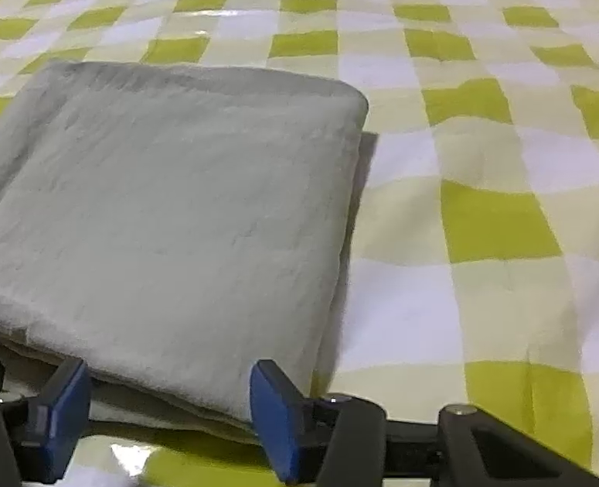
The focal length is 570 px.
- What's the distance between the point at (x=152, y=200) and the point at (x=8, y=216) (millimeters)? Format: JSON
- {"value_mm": 70}
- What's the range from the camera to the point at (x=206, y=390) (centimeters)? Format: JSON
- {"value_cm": 17.9}
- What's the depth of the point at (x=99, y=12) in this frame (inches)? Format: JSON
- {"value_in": 22.0}
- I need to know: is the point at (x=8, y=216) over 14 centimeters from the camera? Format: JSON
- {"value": true}
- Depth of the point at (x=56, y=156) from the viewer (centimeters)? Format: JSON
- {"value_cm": 27.5}
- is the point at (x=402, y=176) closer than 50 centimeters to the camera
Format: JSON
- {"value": true}
